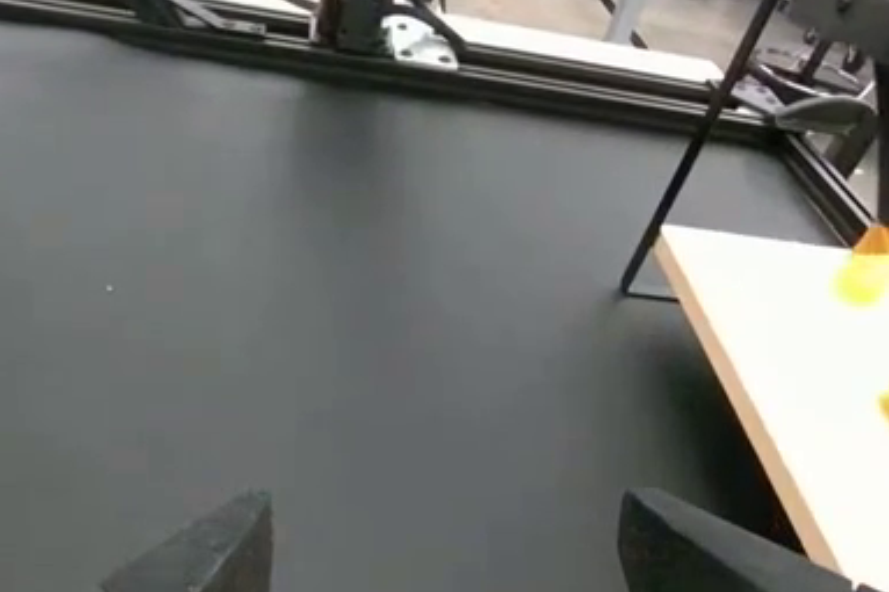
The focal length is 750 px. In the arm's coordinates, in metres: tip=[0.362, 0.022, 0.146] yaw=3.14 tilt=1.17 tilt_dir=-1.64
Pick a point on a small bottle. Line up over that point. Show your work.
Small bottle: pixel (887, 247)
Where the gripper would land: below the picture
Offset right in the picture ≈ 0.256 m
Offset up in the picture ≈ 0.244 m
Picture right, in the arm's axes = (cos(yaw), sin(yaw)) = (cos(3.14), sin(3.14)) = (-1.000, 0.002)
Picture up, in the arm's axes = (-sin(yaw), cos(yaw)) = (-0.002, -1.000)
Move = offset right * picture right + offset up * picture up = 0.256 * (-1.000, 0.002) + 0.244 * (-0.002, -1.000) = (-0.256, -0.243) m
Target = tip + move = (0.362, 0.022) + (-0.256, -0.243) = (0.106, -0.221) m
Length of the move = sqrt((-0.256)^2 + (-0.243)^2) = 0.353 m
Already lined up (within 0.02 m)? 0.353 >= 0.02, so no
